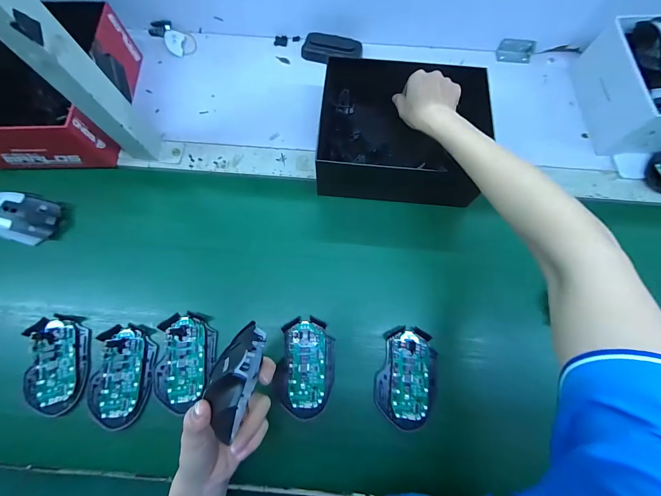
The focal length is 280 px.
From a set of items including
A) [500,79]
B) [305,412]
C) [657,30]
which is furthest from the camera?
[500,79]

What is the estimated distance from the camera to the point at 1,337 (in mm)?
385

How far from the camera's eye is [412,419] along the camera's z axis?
337 mm

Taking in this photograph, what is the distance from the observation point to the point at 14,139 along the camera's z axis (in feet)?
1.272

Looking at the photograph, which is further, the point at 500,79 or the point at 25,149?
the point at 500,79

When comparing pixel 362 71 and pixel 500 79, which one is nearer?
pixel 362 71

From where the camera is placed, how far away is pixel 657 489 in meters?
0.140

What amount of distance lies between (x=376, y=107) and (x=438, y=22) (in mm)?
232

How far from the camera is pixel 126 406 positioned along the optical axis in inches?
13.55

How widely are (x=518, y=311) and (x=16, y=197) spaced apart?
2.378ft

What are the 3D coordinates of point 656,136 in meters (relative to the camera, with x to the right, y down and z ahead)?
(0.473, -0.162, 0.408)

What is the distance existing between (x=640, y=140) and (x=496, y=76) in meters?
0.244

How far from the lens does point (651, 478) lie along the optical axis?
143 mm

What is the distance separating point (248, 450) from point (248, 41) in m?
0.642

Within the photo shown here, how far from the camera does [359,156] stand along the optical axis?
0.426m

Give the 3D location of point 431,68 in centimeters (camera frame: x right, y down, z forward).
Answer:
(13.4, -23.9, 37.6)

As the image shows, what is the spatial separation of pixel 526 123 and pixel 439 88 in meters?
0.260

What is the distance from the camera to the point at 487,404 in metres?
0.411

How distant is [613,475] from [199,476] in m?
0.311

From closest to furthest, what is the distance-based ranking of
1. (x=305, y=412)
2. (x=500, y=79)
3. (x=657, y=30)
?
(x=305, y=412) → (x=657, y=30) → (x=500, y=79)

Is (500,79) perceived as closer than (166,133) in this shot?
No

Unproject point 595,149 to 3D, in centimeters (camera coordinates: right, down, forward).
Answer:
(43.0, -15.9, 45.5)

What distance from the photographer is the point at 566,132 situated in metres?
0.484
